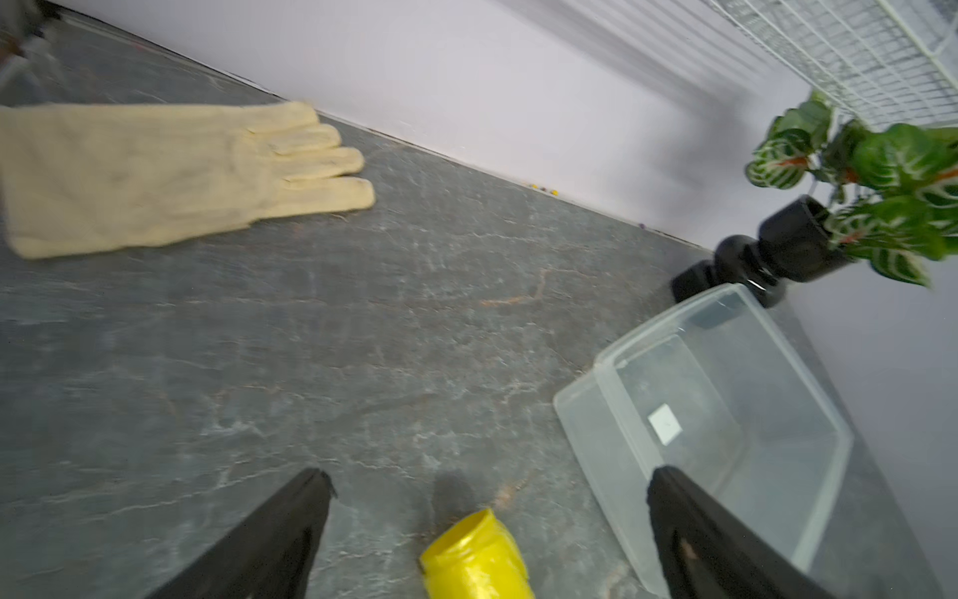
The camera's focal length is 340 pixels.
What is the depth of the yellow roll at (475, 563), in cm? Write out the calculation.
Real size ≈ 6.4 cm
Edge pixels: (423, 578), (519, 551)
Apparent size = √((519 − 423)² + (578 − 551)²) = 100 px
Depth = focal length × real size ÷ apparent size = 340 × 6.4 ÷ 100 = 21.8 cm
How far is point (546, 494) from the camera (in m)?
0.29
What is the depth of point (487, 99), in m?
0.41
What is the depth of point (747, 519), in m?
0.34
